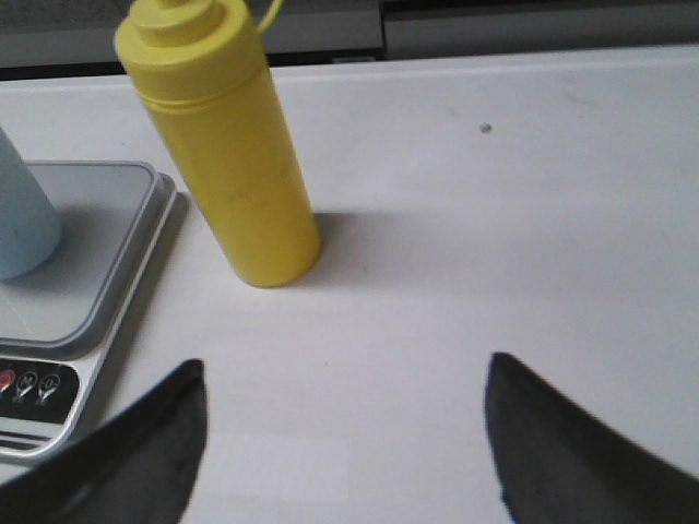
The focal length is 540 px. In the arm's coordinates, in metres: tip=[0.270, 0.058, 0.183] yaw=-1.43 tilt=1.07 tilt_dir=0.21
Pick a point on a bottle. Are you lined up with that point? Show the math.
Bottle: pixel (230, 152)
Where the gripper would land if lowered vertically: below the image
Error right in the image ≈ -0.061 m
Error up in the image ≈ 0.140 m
Image right, in the arm's axes = (cos(yaw), sin(yaw)) = (cos(-1.43), sin(-1.43)) = (0.140, -0.990)
Image up, in the arm's axes = (-sin(yaw), cos(yaw)) = (0.990, 0.140)
Move = error right × image right + error up × image up = -0.061 × (0.140, -0.990) + 0.140 × (0.990, 0.140) = (0.130, 0.080) m
Target = tip + move = (0.270, 0.058) + (0.130, 0.080) = (0.400, 0.138) m
Length of the move = √(0.130² + 0.080²) = 0.153 m
Lined up (within 0.02 m)? 0.153 ≥ 0.02, so no
